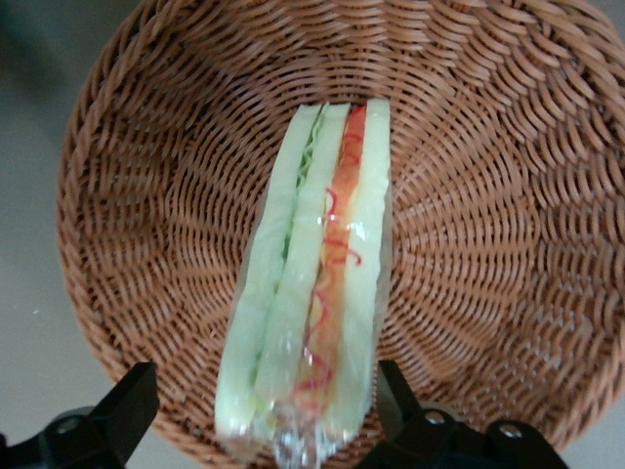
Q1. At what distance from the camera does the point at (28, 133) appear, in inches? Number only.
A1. 9.7

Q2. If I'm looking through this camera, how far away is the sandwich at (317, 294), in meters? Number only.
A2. 0.132

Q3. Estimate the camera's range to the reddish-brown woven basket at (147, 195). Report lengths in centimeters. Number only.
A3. 22.3

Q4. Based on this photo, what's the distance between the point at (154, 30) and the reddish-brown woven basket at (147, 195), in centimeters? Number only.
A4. 9.1

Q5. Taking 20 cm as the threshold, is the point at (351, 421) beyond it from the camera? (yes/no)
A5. no

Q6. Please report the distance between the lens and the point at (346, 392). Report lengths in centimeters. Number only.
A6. 12.0

